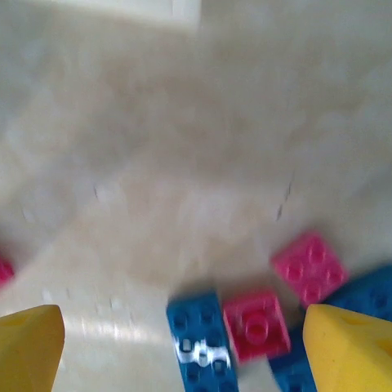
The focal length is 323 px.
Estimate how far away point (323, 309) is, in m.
0.084
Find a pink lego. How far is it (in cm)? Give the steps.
Pixel: (256, 325)
Opposite edges: (245, 291), (265, 355)
Span in pixels = √((265 - 245)² + (355 - 291)²) = 67 px
Physical span ≈ 3.8 cm
Distance = focal length × physical span / span in pixels = 323 × 3.8 / 67 = 18.3 cm
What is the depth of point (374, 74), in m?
0.198
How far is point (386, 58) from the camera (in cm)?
19.7
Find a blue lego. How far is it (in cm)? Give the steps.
Pixel: (198, 336)
Opposite edges: (175, 351), (228, 338)
Span in pixels = √((228 - 175)² + (351 - 338)²) = 55 px
Physical span ≈ 3.2 cm
Distance = focal length × physical span / span in pixels = 323 × 3.2 / 55 = 18.8 cm
